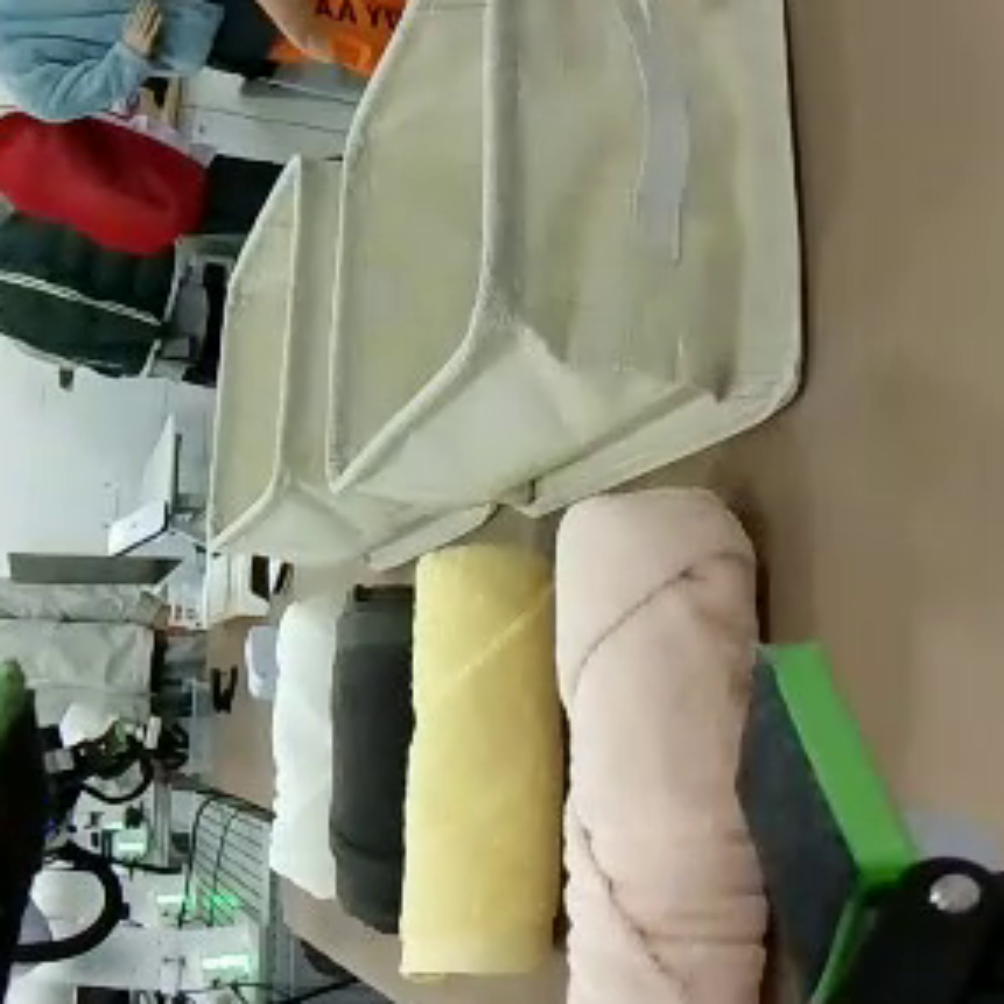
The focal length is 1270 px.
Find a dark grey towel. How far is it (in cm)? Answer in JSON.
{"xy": [369, 697], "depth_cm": 74.6}
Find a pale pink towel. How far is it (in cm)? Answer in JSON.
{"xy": [659, 564], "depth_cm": 44.4}
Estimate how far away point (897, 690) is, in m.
0.39
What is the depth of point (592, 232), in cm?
44.6
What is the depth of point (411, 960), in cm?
58.1
